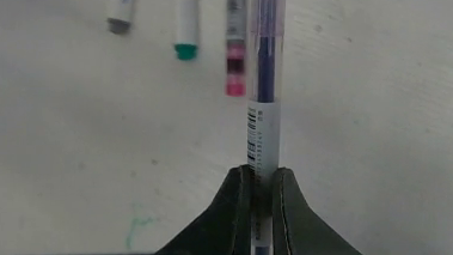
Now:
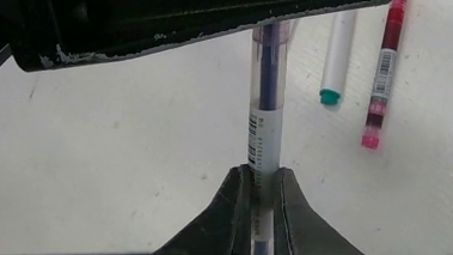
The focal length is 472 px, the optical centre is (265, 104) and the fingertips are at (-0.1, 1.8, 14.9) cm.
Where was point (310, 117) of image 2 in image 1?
[170, 75]
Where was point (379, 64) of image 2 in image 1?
[228, 2]
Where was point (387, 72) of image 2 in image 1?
[238, 10]
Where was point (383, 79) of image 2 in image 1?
[234, 19]
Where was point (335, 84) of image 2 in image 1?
[189, 35]
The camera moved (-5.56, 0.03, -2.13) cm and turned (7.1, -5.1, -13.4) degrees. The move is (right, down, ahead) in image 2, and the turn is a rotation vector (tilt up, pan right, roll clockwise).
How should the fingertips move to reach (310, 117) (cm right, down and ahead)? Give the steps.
Match in image 1: (170, 75)
Lens distortion: small
Without the rotation = (170, 75) rotated by (-7.1, 5.1, 13.4) degrees = (215, 117)
Shift in x = 215 - 310 = -95 px
Pixels from centre = 215 - 265 = -50 px
Depth = (focal length * move right - pixels from centre * move ahead) / shift = (472 * (-5.56) - (-50) * (-2.13)) / (-95) = (-2624.32 - 106.5) / (-95) = -2730.82 / (-95) = 28.7 cm
Right of the camera = (x - centre x) * depth / focal length = (310 - 265) * 28.7 / 472 = 2.7 cm
Down from the camera = (y - centre y) * depth / focal length = (117 - 104) * 28.7 / 472 = 0.8 cm
From the fingertips = (right, down, depth) - fingertips = (2.7, 0.8, 28.7) - (-0.1, 1.8, 14.9) = (2.8, -1.0, 13.8) cm
Is that point where the fingertips would close? no
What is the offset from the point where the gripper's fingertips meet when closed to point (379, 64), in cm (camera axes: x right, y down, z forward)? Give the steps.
Match in image 1: (228, 2)
Lens distortion: small
Without the rotation = (228, 2) rotated by (-7.1, 5.1, 13.4) degrees = (287, 61)
Shift in x = 287 - 379 = -92 px
Pixels from centre = 287 - 265 = 22 px
Depth = (focal length * move right - pixels from centre * move ahead) / shift = (472 * (-5.56) - 22 * (-2.13)) / (-92) = (-2624.32 - (-46.86)) / (-92) = -2577.46 / (-92) = 28.0 cm
Right of the camera = (x - centre x) * depth / focal length = (379 - 265) * 28.0 / 472 = 6.8 cm
Down from the camera = (y - centre y) * depth / focal length = (64 - 104) * 28.0 / 472 = -2.4 cm
From the fingertips = (right, down, depth) - fingertips = (6.8, -2.4, 28.0) - (-0.1, 1.8, 14.9) = (6.9, -4.2, 13.1) cm
Is that point where the fingertips would close? no
